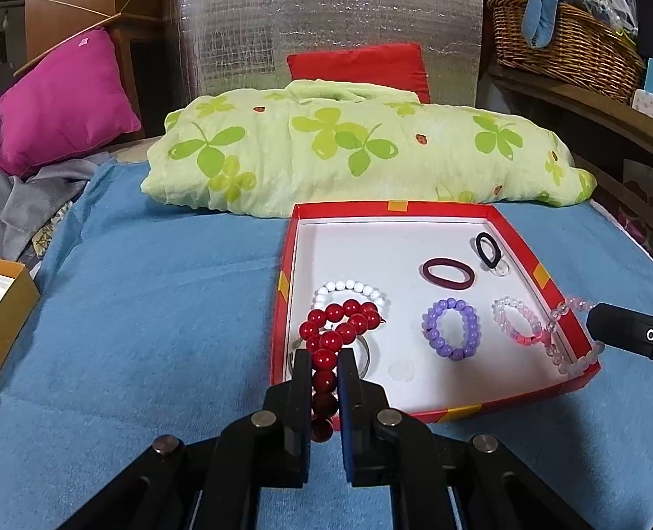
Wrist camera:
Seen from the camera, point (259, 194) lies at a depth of 41 cm.
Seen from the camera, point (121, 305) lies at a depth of 29 cm.
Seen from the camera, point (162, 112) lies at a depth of 82 cm.
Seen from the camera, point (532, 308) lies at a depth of 26 cm.
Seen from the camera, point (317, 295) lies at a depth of 28 cm.
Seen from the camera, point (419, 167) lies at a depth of 42 cm.
